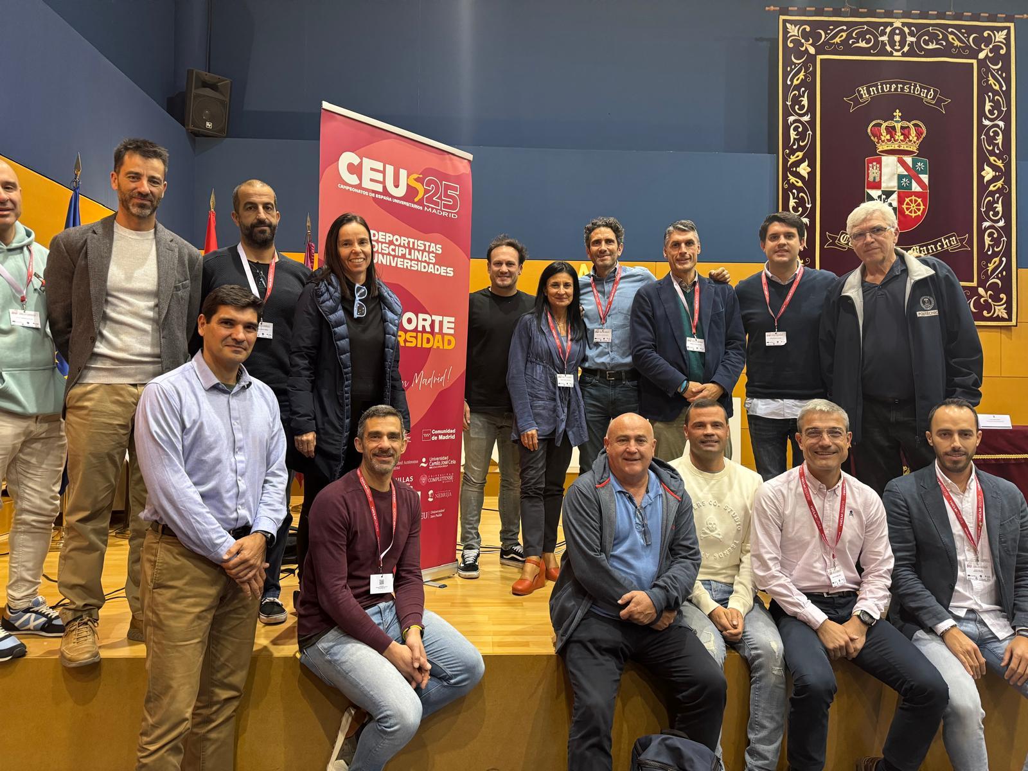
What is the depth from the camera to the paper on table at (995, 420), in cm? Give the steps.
Edge pixels: (978, 421), (1012, 421)
Physical size across the view ≈ 17.9 cm
Size in pixels = 1012 - 978 = 34 px
Focal length ≈ 760 px
Distance = focal length · physical size / size in pixels = 760 · 17.9 / 34 = 400.1 cm
